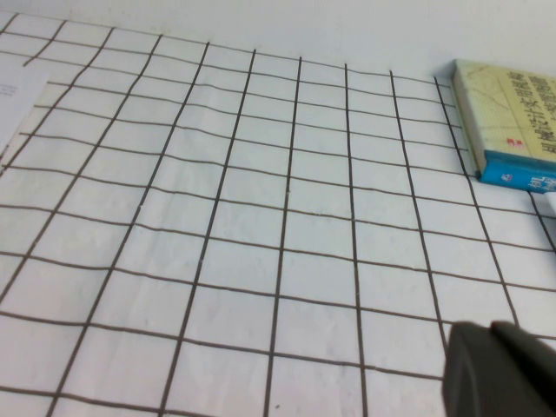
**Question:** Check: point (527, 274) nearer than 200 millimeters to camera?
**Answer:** no

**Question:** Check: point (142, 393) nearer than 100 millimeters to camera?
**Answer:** no

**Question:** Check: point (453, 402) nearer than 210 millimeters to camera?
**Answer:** yes

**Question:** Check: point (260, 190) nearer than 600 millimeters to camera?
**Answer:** yes

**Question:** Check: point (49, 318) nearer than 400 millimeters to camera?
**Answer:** yes

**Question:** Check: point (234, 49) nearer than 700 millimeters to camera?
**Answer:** yes

